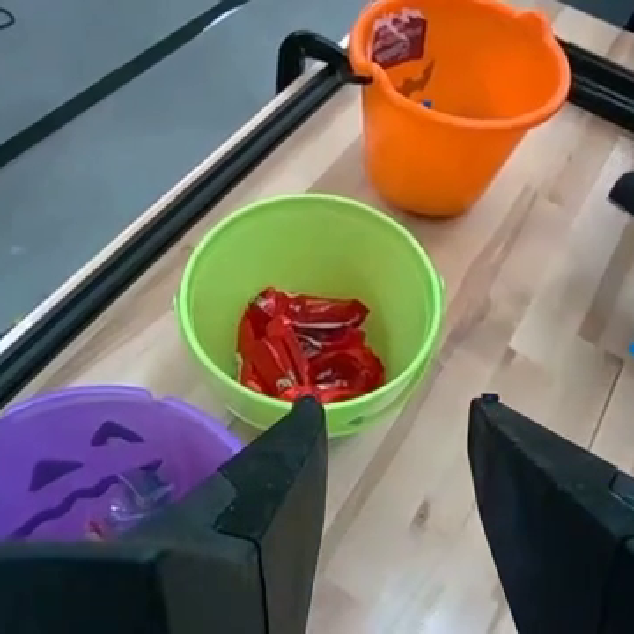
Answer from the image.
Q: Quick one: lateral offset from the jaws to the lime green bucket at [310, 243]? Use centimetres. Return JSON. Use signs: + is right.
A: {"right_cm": -3.7}
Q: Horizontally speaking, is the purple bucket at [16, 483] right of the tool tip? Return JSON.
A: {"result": false}
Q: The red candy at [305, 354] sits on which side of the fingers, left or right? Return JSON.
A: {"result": "left"}
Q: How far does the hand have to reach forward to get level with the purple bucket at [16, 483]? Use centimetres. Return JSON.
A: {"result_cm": 14.4}
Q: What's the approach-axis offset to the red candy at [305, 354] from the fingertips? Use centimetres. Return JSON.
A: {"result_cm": 26.1}
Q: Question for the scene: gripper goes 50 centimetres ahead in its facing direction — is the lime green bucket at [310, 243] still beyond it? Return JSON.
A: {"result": false}
